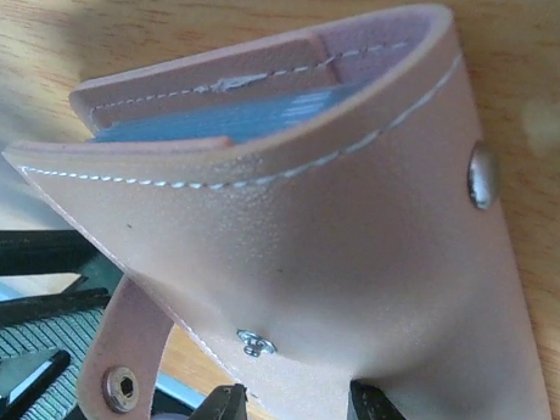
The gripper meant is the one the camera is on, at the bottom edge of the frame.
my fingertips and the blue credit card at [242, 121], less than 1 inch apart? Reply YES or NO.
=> NO
